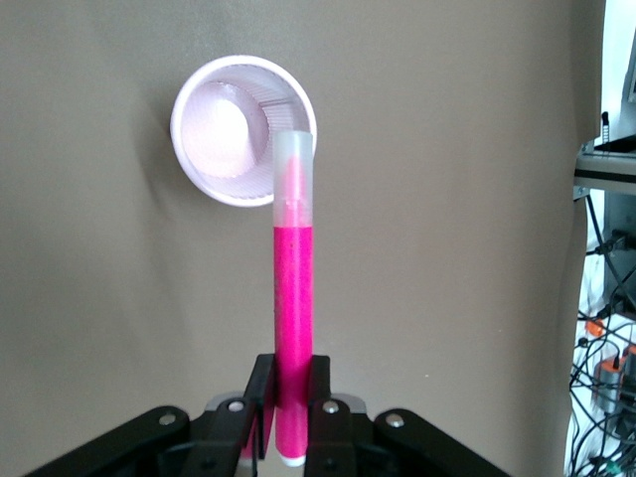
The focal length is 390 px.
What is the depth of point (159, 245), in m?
0.331
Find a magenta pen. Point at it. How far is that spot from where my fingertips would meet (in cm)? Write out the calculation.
Where the fingertips would meet: pixel (295, 380), depth ≈ 16.4 cm
Magenta pen: pixel (292, 151), depth ≈ 14.3 cm
Ahead = object depth − fingertip depth = 14.3 − 16.4 = -2.1 cm
Right of the fingertips ≈ 0.0 cm
Down from the fingertips ≈ -9.3 cm
Distance = √(ahead² + right² + down²) = √((-2.1)² + 0.0² + (-9.3)²) = 9.5 cm
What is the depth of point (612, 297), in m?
0.627
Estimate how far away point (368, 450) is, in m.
0.106
